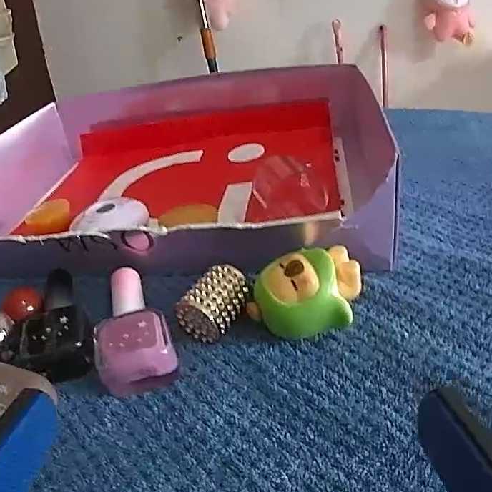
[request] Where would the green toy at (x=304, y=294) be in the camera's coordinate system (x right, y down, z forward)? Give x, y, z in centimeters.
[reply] (2.9, 1.2, 18.2)
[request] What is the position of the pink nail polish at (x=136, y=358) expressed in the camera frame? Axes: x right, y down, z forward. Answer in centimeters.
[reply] (-4.2, 3.9, 17.9)
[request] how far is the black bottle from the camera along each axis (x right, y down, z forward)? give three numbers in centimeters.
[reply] (-8.5, 3.6, 19.2)
